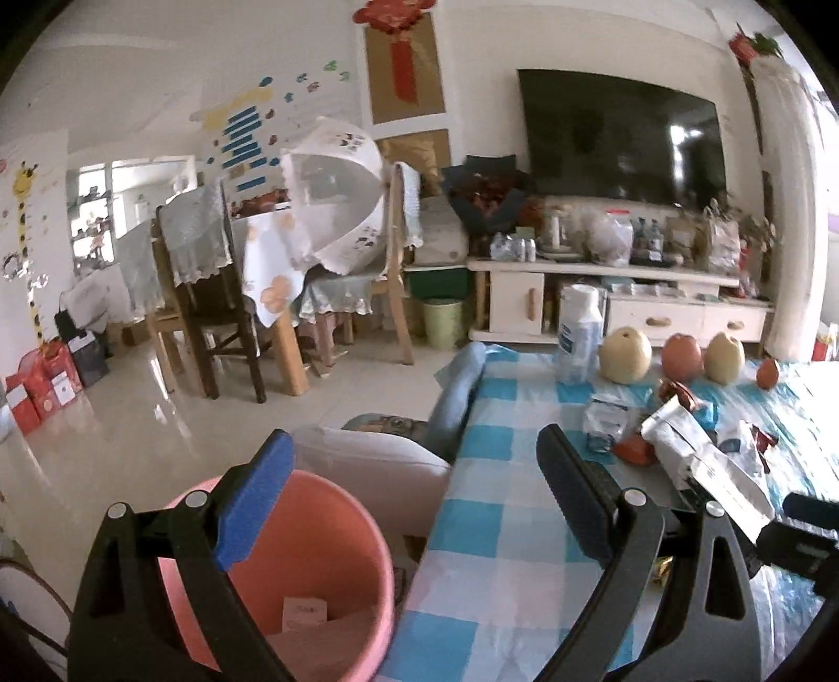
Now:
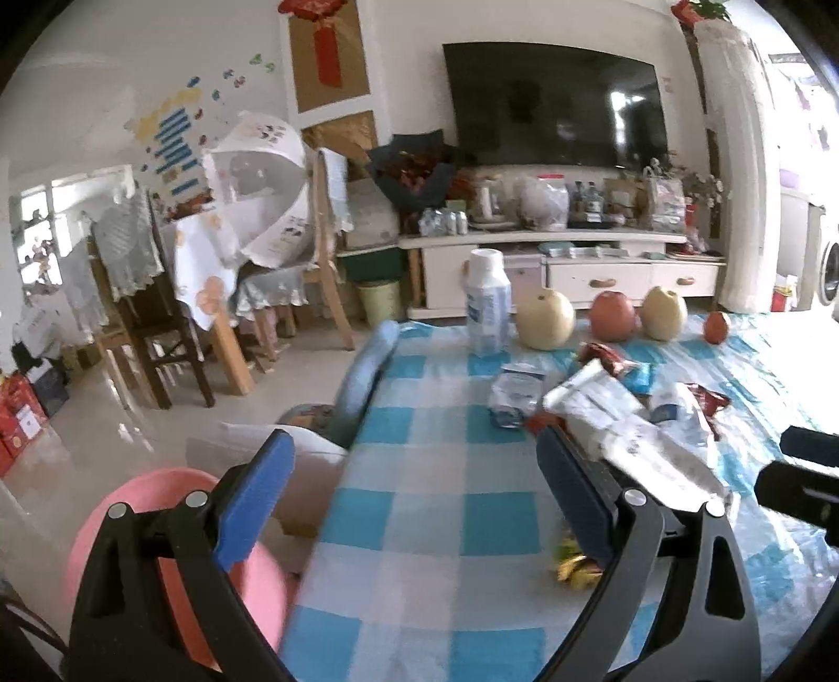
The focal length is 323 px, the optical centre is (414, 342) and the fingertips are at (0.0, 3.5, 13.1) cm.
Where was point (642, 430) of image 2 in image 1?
[717, 458]
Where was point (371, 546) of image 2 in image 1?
[485, 554]
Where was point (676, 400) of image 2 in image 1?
[739, 435]
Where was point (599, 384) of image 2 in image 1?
[680, 418]
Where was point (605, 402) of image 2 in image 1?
[686, 434]
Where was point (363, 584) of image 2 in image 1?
[477, 589]
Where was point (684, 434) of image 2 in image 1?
[743, 465]
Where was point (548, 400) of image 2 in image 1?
[643, 428]
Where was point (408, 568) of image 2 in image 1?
[519, 574]
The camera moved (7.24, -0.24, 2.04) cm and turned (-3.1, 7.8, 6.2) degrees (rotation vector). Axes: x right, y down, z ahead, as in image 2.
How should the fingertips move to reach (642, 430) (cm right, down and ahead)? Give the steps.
In image 1: (717, 458)
Lens distortion: too large to triangulate
Depth by eye ~ 17.6 cm
Right of the camera ~ 15.8 cm
Down from the camera ~ 6.1 cm
Offset = (right, down, depth) - fingertips = (15.8, 6.1, 17.6) - (0.0, 3.5, 13.1) = (15.8, 2.6, 4.5) cm
Between the fingers? no
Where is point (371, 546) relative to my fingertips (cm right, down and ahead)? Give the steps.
In image 1: (485, 554)
Lens distortion: too large to triangulate
Depth by eye ~ 19.8 cm
Right of the camera ~ -3.1 cm
Down from the camera ~ 14.8 cm
Offset = (right, down, depth) - fingertips = (-3.1, 14.8, 19.8) - (0.0, 3.5, 13.1) = (-3.1, 11.3, 6.7) cm
Between the fingers? no
